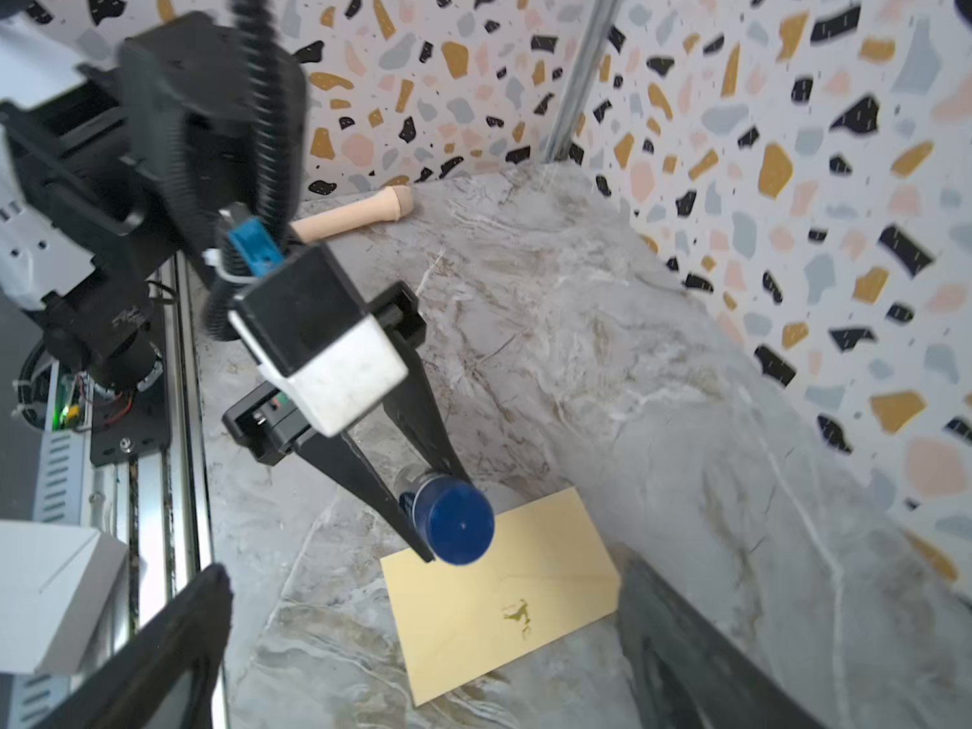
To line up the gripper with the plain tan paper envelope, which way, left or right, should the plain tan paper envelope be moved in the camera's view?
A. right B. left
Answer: B
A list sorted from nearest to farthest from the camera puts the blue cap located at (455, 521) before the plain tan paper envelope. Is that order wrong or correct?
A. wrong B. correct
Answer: B
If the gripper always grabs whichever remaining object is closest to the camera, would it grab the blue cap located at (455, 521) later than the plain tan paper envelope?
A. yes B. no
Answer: B
